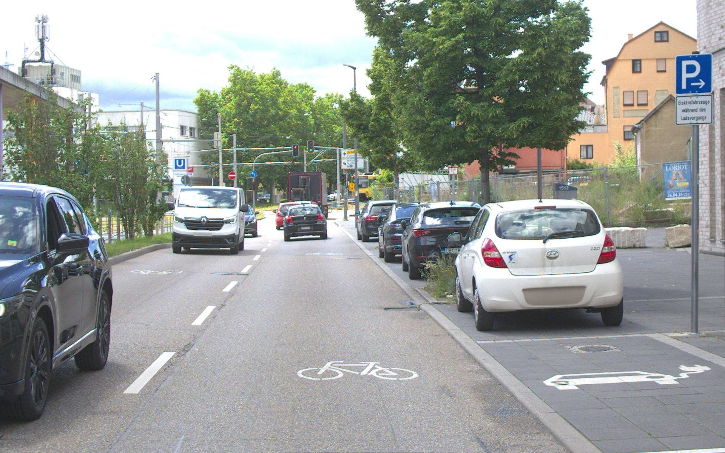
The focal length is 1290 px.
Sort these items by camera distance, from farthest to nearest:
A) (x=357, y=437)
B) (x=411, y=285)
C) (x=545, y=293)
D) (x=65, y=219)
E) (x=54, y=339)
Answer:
1. (x=411, y=285)
2. (x=545, y=293)
3. (x=65, y=219)
4. (x=54, y=339)
5. (x=357, y=437)

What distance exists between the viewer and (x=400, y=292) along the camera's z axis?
2174 centimetres

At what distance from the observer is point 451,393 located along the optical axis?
1067 centimetres

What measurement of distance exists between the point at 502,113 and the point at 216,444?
11510 millimetres

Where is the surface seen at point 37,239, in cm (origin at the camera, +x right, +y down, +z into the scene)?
(-293, 16, 1176)

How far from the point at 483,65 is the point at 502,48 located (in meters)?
0.39

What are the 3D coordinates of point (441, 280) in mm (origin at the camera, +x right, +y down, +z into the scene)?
(1257, 898, 20004)

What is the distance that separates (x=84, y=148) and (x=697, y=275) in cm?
1544

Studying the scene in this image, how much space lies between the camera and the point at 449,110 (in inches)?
789

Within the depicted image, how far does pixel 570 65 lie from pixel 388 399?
10.1 m

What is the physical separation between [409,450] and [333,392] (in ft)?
8.10

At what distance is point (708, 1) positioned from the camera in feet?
95.3

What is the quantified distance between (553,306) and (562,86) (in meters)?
5.35

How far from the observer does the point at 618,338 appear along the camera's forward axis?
1398 cm

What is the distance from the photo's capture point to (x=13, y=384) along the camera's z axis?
27.7 feet

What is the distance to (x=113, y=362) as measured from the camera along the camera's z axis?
1177 centimetres

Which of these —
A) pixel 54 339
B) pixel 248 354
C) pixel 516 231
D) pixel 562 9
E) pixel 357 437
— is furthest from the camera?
pixel 562 9

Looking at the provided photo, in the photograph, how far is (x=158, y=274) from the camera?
25564 mm

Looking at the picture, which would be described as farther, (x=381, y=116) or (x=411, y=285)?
(x=381, y=116)

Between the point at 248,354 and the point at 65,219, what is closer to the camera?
the point at 65,219

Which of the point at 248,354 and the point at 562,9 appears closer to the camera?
the point at 248,354

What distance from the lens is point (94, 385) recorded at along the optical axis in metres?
10.8

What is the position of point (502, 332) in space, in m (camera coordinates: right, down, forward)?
(1.66, 1.28, 15.08)
